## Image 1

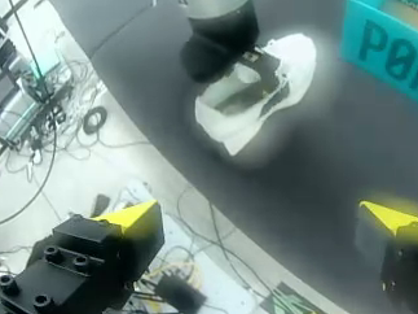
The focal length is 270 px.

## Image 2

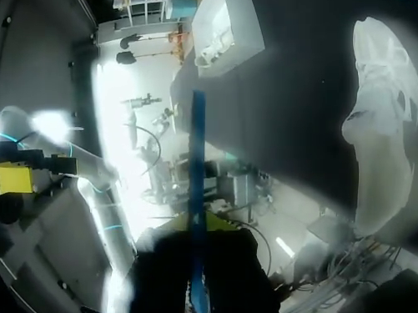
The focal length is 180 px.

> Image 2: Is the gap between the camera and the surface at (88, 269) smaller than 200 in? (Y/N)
Y.
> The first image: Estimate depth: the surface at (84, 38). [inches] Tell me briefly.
31.7 in, roughly.
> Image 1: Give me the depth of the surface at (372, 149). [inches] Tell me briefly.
That's 16.3 in.
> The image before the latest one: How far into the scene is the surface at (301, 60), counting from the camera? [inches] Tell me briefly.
The surface at (301, 60) sits about 17.9 in away.
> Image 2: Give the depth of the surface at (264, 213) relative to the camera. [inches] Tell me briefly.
Its depth is about 81.3 in.
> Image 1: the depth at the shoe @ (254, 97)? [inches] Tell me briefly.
17.2 in or so.
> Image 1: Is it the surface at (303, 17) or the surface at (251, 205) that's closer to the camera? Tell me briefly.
Looks like the surface at (251, 205).
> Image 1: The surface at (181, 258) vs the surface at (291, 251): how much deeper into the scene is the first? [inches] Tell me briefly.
It's 27.2 in farther away.
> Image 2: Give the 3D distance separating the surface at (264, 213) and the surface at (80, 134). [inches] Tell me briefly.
Roughly 179.5 in.
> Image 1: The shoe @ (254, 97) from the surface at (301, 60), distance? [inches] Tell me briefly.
Looks like 4.8 in.
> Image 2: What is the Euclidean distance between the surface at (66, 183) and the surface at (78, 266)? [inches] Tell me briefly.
About 64.7 in.
